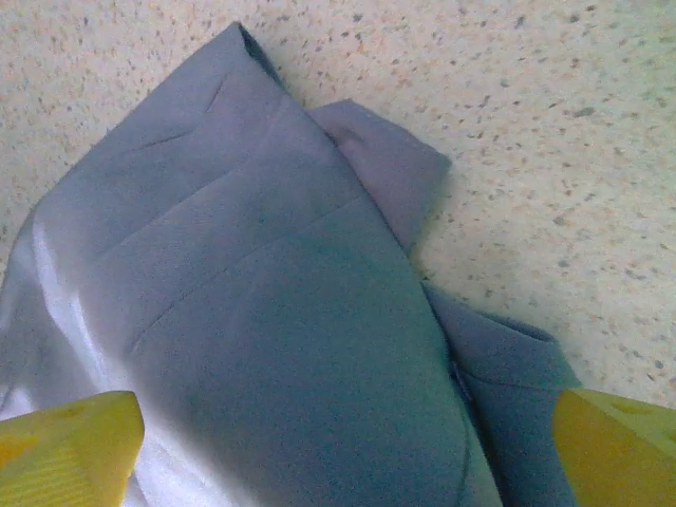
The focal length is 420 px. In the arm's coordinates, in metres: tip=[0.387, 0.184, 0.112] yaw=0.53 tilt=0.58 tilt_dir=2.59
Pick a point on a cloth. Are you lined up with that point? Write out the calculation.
Cloth: at (214, 268)
Going straight down, the gripper lands at: (366, 389)
Offset right in the picture ≈ -0.049 m
Offset up in the picture ≈ 0.033 m
Picture right, in the arm's axes = (cos(yaw), sin(yaw)) = (cos(0.53), sin(0.53)) = (0.863, 0.506)
Picture up, in the arm's axes = (-sin(yaw), cos(yaw)) = (-0.506, 0.863)
Move = offset right × picture right + offset up × picture up = -0.049 × (0.863, 0.506) + 0.033 × (-0.506, 0.863) = (-0.059, 0.004) m
New position = tip + move = (0.387, 0.184) + (-0.059, 0.004) = (0.328, 0.188) m
Length of the move = √((-0.059)² + 0.004²) = 0.059 m
Lined up (within 0.02 m)? 0.059 ≥ 0.02, so no
